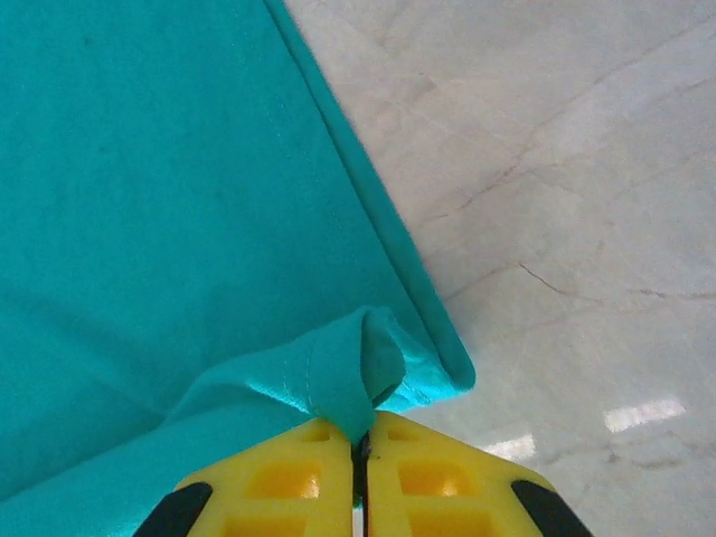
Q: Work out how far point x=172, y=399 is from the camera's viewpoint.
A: around 18.6 centimetres
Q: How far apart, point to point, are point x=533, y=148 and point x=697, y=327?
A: around 7.2 centimetres
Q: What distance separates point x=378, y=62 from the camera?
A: around 14.6 centimetres
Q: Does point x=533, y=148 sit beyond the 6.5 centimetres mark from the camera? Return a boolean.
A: true
